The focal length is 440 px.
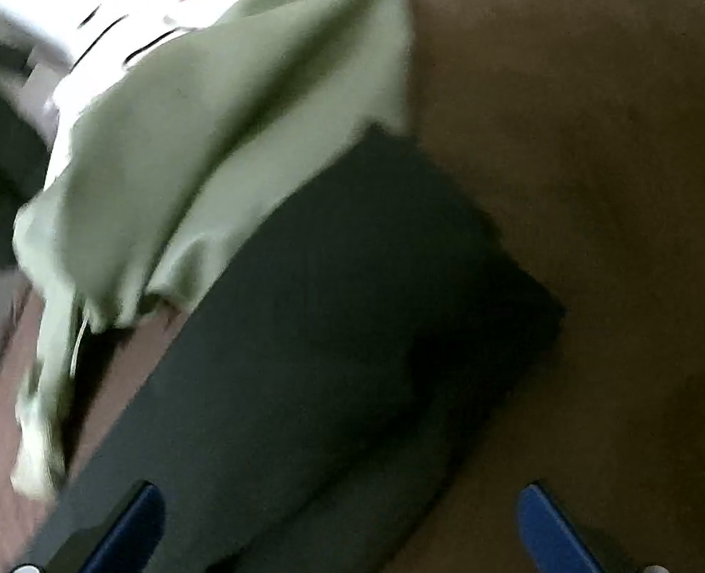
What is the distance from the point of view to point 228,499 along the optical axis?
14.9 centimetres

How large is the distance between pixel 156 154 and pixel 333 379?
0.473ft

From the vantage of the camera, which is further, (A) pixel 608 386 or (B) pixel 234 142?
(B) pixel 234 142

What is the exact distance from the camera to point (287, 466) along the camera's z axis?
14.5 centimetres

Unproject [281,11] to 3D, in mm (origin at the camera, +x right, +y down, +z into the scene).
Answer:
(-42, -176, 237)

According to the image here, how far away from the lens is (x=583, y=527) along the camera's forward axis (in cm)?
7.7

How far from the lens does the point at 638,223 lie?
0.488 ft

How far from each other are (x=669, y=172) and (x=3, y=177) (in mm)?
1607

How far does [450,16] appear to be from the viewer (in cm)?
30.8

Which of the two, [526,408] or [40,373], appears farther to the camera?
[40,373]

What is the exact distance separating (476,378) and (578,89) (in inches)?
6.93

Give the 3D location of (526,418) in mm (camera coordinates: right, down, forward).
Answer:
(59, 43, 135)

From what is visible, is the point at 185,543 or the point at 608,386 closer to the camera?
the point at 608,386

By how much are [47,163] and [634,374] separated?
1.592m

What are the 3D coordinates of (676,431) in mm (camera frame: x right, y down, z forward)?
(104, 41, 106)

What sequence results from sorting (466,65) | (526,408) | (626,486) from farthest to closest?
(466,65), (526,408), (626,486)

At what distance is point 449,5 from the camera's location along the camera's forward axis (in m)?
0.321

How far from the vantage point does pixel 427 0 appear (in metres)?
0.344

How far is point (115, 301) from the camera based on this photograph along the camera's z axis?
0.729 ft

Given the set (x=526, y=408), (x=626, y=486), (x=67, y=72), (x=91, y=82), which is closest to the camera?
(x=626, y=486)

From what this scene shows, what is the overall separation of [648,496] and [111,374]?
0.320 m

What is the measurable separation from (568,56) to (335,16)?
14.5cm

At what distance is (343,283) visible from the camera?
5.63 inches
